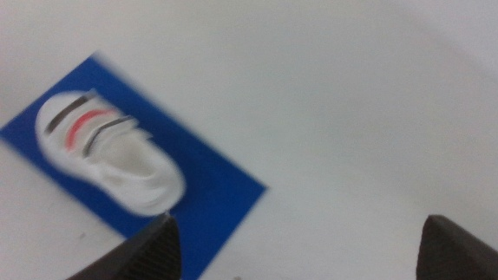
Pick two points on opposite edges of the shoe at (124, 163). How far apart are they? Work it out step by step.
Physical size: about 13.1 cm
Endpoints: (42, 107), (178, 200)
Apparent size = sqrt((178 - 42)^2 + (200 - 107)^2) = 165 px
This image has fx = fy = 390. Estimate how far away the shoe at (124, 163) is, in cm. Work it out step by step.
Distance = focal length * physical size / apparent size = 390 * 13.1 / 165 = 31.0 cm
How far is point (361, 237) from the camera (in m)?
0.343
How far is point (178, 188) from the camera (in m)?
0.307
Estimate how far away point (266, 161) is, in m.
0.352
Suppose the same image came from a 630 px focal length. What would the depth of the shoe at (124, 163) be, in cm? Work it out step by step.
Distance = focal length * physical size / apparent size = 630 * 13.1 / 165 = 50.0 cm
